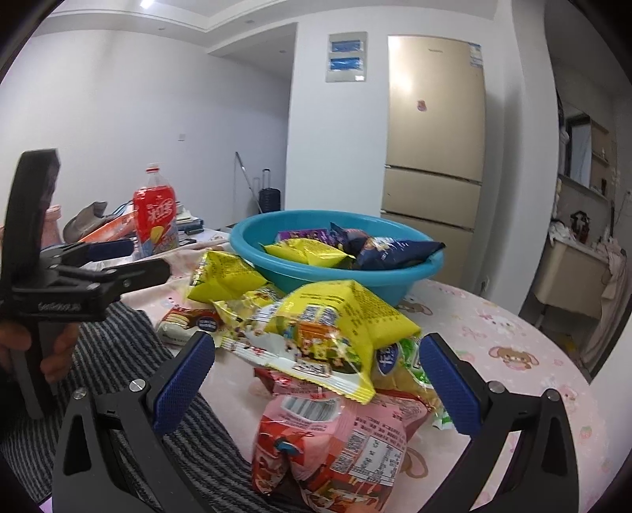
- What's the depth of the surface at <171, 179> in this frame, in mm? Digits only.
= 2250
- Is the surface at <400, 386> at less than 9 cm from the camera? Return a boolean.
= False
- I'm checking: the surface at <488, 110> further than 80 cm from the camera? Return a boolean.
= True
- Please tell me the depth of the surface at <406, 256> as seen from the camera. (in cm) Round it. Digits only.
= 28
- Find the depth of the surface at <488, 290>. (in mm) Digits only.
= 1254
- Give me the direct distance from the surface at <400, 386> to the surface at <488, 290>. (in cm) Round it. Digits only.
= 150
